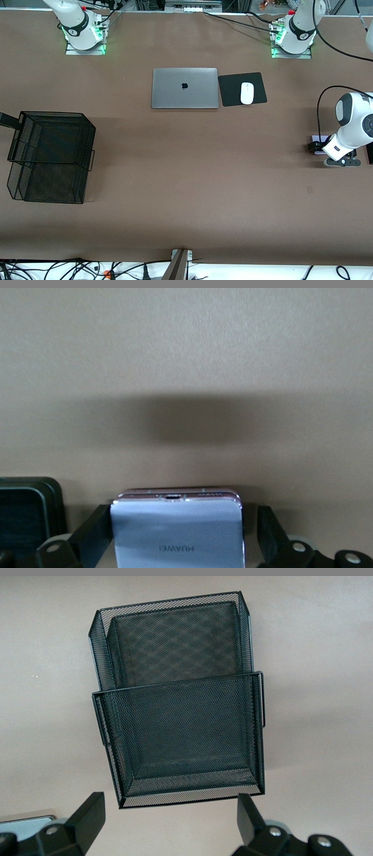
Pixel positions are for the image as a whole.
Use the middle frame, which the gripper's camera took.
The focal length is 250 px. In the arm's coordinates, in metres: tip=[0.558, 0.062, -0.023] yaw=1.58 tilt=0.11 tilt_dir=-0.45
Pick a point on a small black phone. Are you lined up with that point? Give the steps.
Small black phone: at (21, 512)
Spot straight below the gripper: (185, 511)
Offset right in the picture ~ -0.093 m
Offset up in the picture ~ 0.012 m
Picture right, in the arm's axes = (cos(yaw), sin(yaw)) = (cos(1.58), sin(1.58)) = (-0.009, 1.000)
Picture up, in the arm's axes = (-sin(yaw), cos(yaw)) = (-1.000, -0.009)
Move = offset right * picture right + offset up * picture up = -0.093 * (-0.009, 1.000) + 0.012 * (-1.000, -0.009) = (-0.011, -0.093) m
Goal = tip + move = (0.558, 0.062) + (-0.011, -0.093) = (0.547, -0.031) m
Length of the move = sqrt((-0.011)**2 + (-0.093)**2) = 0.094 m
Lined up (within 0.02 m)? 0.094 >= 0.02, so no
